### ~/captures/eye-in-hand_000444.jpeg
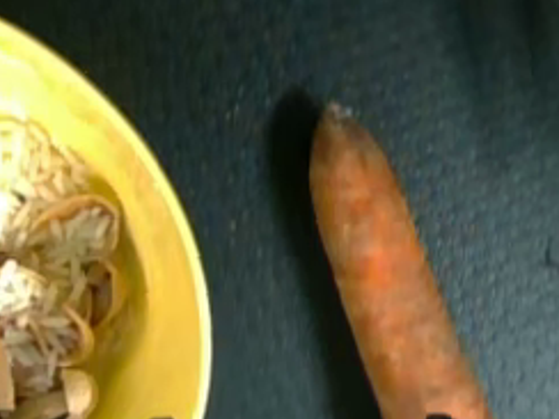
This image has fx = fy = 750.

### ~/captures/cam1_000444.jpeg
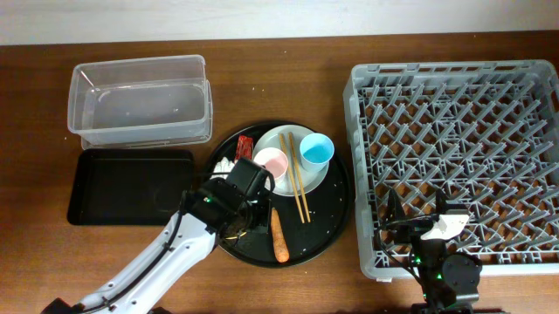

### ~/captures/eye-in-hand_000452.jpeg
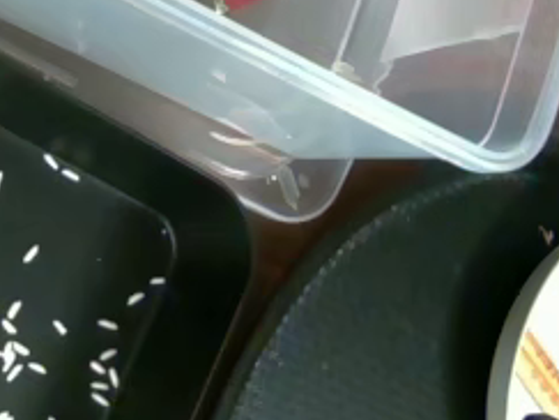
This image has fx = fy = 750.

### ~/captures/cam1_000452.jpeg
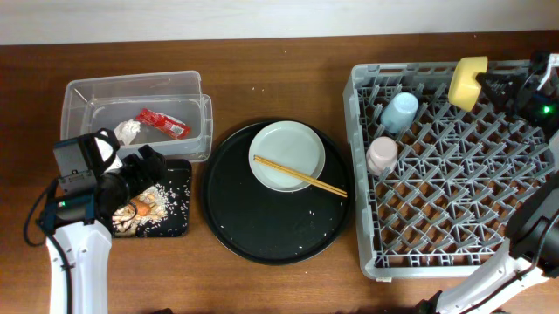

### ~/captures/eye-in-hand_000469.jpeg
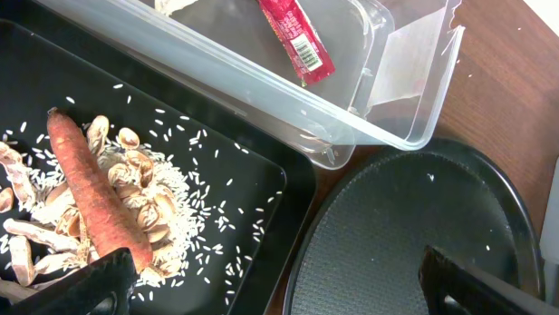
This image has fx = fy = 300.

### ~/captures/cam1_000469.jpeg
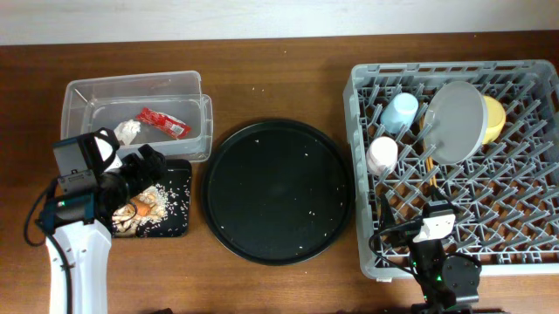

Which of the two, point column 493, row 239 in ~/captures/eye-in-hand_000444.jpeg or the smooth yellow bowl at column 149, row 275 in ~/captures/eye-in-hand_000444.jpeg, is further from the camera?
Point column 493, row 239 in ~/captures/eye-in-hand_000444.jpeg.
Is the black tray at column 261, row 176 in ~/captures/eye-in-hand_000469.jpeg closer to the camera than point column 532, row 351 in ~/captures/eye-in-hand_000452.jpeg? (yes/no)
Yes.
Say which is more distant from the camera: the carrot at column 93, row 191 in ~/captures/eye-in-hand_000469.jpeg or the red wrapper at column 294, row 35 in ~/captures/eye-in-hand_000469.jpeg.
The red wrapper.
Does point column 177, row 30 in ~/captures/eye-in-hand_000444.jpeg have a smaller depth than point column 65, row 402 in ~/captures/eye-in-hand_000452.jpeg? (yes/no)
Yes.
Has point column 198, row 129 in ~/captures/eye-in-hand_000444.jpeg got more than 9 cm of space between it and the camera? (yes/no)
Yes.
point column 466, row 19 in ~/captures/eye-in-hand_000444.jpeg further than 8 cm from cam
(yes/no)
Yes.
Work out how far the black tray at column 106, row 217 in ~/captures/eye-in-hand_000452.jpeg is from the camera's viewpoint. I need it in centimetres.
Approximately 25.7 cm.
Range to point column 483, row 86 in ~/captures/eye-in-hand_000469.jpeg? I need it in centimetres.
Approximately 39.2 cm.
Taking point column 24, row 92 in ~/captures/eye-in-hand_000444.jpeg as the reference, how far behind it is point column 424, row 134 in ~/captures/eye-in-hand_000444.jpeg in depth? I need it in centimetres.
Approximately 3.6 cm.
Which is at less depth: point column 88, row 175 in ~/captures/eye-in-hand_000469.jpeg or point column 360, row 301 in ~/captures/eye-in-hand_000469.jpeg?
Point column 88, row 175 in ~/captures/eye-in-hand_000469.jpeg.
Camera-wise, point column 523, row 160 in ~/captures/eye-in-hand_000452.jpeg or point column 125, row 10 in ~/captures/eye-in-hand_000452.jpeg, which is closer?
Point column 125, row 10 in ~/captures/eye-in-hand_000452.jpeg.
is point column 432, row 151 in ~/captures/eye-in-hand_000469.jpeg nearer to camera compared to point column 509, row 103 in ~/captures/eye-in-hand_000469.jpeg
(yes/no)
Yes.
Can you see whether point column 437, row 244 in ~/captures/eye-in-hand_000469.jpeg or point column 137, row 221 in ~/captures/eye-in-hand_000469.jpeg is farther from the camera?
Point column 437, row 244 in ~/captures/eye-in-hand_000469.jpeg.
